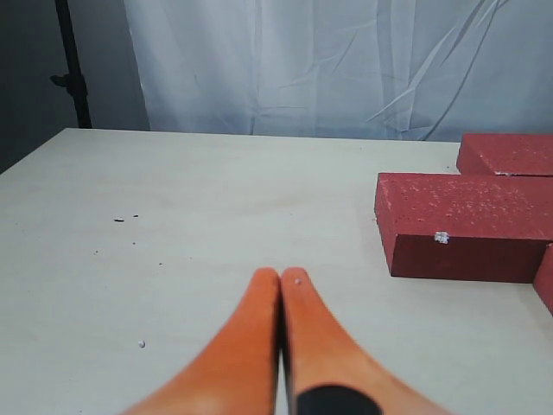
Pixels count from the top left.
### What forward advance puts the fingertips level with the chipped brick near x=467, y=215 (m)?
About 0.267 meters along the axis.

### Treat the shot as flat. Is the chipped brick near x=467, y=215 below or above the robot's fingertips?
The chipped brick near x=467, y=215 appears above the robot's fingertips in the shot.

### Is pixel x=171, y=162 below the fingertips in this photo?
No.

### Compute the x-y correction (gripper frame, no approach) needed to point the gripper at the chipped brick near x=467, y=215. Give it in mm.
The gripper should go 179 millimeters to the right and 94 millimeters down.

